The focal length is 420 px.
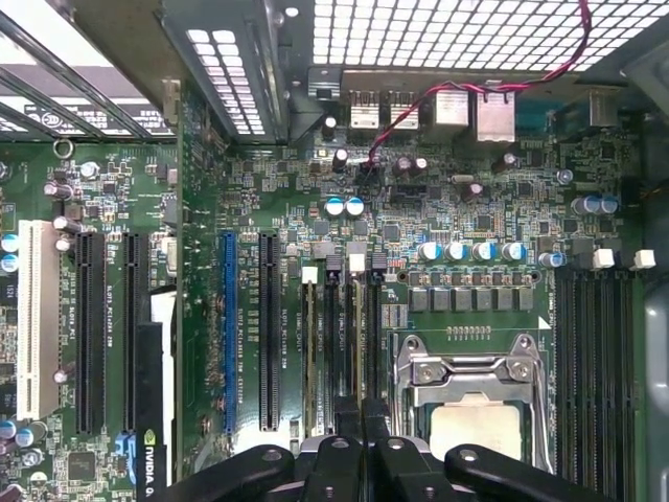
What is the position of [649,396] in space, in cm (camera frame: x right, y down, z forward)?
(15.8, 7.0, 20.4)

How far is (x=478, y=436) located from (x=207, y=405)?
0.125m

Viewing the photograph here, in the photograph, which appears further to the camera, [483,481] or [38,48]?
[38,48]

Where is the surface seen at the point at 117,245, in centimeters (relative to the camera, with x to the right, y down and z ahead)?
(-10.1, -0.6, 19.3)

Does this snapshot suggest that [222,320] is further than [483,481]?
Yes

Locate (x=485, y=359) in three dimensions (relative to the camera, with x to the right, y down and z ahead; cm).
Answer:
(7.3, 4.9, 19.8)

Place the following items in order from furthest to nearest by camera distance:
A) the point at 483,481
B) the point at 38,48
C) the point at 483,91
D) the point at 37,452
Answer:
the point at 37,452 → the point at 483,91 → the point at 38,48 → the point at 483,481

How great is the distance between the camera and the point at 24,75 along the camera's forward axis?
130mm

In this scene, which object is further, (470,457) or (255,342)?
(255,342)

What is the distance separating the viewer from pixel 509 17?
0.424 feet

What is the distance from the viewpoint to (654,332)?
0.672ft

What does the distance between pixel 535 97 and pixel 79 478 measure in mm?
271

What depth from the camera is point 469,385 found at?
0.639 ft

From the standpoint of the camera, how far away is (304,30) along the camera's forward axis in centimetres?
13.7

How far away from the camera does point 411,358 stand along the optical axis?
0.197 meters

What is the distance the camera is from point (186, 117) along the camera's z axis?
0.129 meters

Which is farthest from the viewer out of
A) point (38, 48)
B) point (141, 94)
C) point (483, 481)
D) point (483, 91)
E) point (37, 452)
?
point (37, 452)

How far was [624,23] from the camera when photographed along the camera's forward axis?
134mm

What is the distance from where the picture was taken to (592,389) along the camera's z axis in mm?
202

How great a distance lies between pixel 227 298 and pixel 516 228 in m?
0.143

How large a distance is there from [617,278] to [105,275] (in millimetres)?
242

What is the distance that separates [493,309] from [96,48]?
185 millimetres
